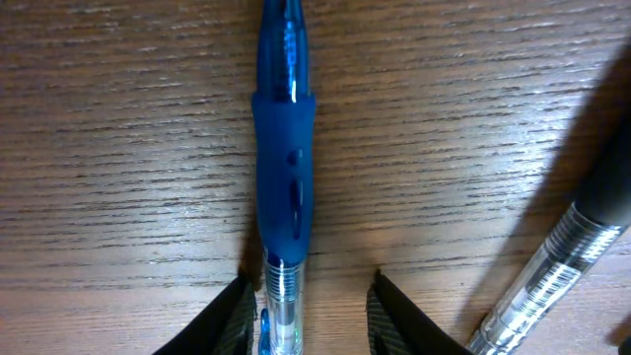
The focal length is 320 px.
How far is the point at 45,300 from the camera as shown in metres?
0.102

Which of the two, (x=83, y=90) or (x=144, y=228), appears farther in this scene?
(x=144, y=228)

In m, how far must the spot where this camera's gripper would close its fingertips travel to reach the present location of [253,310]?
0.019

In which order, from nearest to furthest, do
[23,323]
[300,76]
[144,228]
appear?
[300,76] < [144,228] < [23,323]

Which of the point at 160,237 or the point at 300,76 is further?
the point at 160,237

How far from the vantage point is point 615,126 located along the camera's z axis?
0.064m

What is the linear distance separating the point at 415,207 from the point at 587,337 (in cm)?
9.8

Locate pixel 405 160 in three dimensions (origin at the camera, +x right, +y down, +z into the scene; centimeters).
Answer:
(1.9, -0.4, 7.0)

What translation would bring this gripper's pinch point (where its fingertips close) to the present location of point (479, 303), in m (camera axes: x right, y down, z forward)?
(0.054, 0.007, 0.007)

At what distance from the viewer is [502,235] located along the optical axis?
0.273 feet

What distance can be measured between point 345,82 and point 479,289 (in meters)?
0.079

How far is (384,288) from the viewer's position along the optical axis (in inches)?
3.20

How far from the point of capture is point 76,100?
0.061 meters

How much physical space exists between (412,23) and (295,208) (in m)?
0.040

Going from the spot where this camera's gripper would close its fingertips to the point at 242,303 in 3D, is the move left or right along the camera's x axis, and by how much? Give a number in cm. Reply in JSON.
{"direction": "left", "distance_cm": 1.7}

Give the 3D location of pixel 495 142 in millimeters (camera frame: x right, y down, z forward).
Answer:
(38, -8, 67)

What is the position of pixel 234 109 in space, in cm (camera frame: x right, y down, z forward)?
(-1.6, -1.3, 6.3)

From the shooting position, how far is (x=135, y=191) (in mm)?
75

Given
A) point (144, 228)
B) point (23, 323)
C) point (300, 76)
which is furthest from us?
point (23, 323)

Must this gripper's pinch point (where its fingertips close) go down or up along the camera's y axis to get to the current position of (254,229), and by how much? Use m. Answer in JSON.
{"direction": "up", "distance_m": 0.021}

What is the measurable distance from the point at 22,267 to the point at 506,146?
0.132m

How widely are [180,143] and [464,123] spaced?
0.058 m

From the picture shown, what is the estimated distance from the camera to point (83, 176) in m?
0.072

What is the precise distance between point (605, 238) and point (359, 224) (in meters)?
0.054

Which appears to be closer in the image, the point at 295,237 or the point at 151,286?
the point at 295,237

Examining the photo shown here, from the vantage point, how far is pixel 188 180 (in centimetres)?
7.3

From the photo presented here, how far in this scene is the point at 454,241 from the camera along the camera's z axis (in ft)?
0.279
